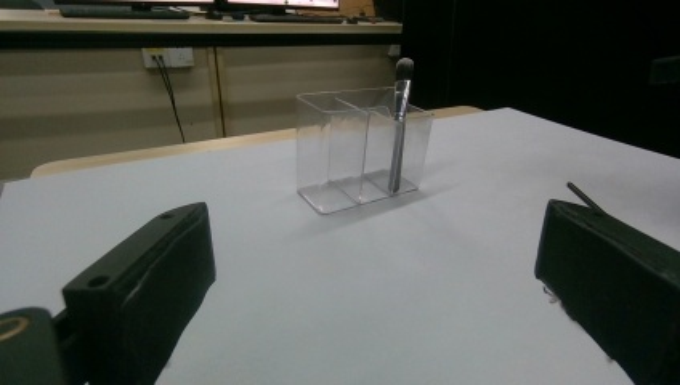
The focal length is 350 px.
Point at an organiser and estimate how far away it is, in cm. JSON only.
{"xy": [345, 117], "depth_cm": 29.1}
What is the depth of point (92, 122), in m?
1.238
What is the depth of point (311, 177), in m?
0.329
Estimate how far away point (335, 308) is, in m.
0.233
